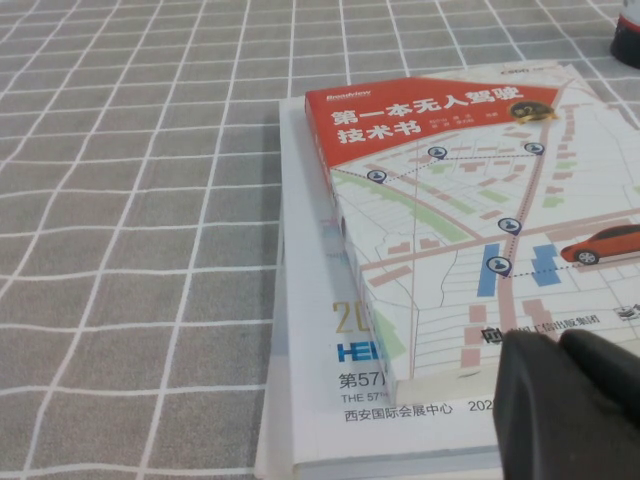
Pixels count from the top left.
(1) Depth estimate for the surface at (118, 430), please. No need to be exact. Write numbers in words.
Solution: Two hundred sixty-two millimetres.
(2) Which one's nearer, the surface at (239, 145) or the red-and-white map book at pixel (471, 210)?
Solution: The red-and-white map book at pixel (471, 210).
(3) How much farther away does the surface at (127, 23) sit than the surface at (342, 248)? No need to be exact. Write numbers in words.
Solution: Three hundred thirty-two millimetres.
(4) How far away does the surface at (116, 355) sit from the point where this was shot? No need to be exact. Write numbers in words.
Solution: Two hundred ninety-four millimetres.
